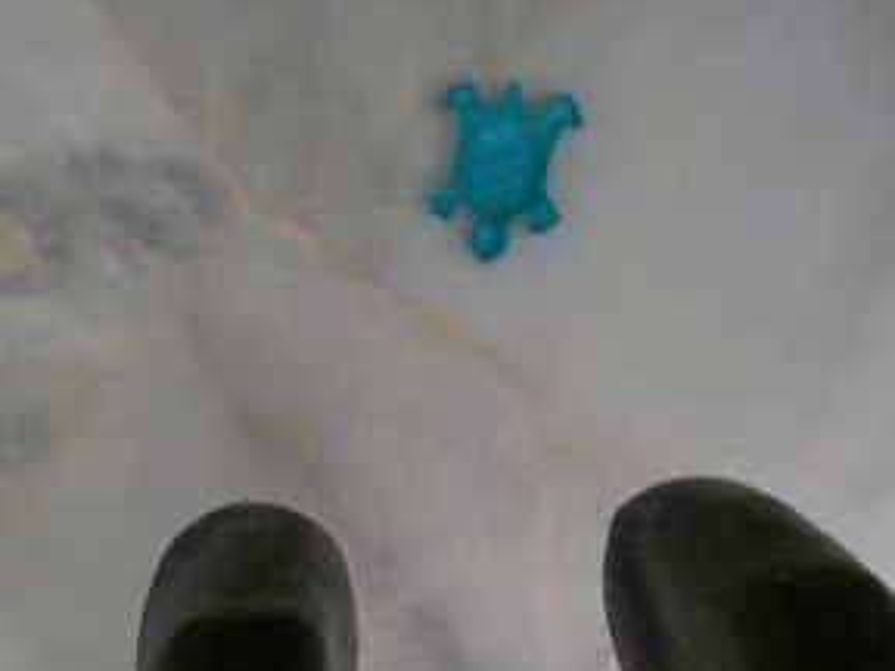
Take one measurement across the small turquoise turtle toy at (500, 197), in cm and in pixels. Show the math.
Actual size ≈ 9.0 cm
Edges: (492, 258), (517, 85)
Size in pixels = √((517 - 492)² + (258 - 85)²) = 175 px
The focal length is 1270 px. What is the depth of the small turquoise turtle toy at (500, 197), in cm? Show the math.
Depth = focal length · actual size / size in pixels = 1270 · 9.0 / 175 = 65.3 cm
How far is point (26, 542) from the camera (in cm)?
67.9
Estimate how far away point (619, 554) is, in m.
0.10
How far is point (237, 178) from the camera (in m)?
0.68
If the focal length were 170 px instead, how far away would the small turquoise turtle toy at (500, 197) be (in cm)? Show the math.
Depth = focal length · actual size / size in pixels = 170 · 9.0 / 175 = 8.7 cm
